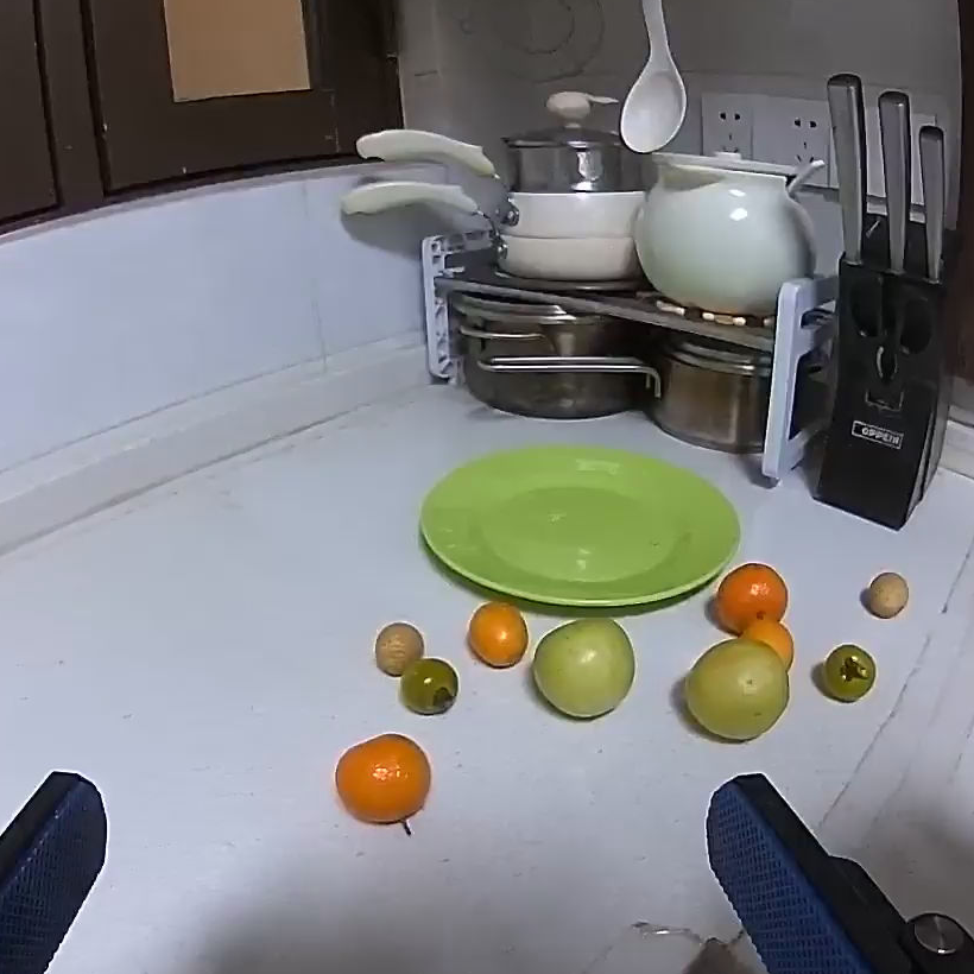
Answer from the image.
Prompt: Which half of the picture would contain the white round pot at (x=721, y=222), left or right, after a flip that keeps the top and bottom edges where they are?
Response: left

Prompt: If the camera can't move and both are equally far away, which of the orange at (x=385, y=775) or the white round pot at (x=721, y=222) would need a more telephoto setting to fill the picture?
Response: the orange

